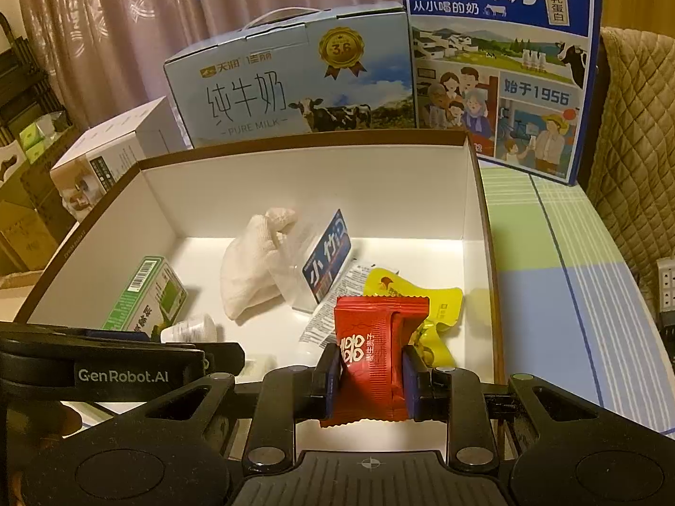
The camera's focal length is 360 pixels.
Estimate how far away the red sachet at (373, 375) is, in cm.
15.0
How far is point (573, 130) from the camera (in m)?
0.331
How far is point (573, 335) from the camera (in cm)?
25.3
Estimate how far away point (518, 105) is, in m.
0.352
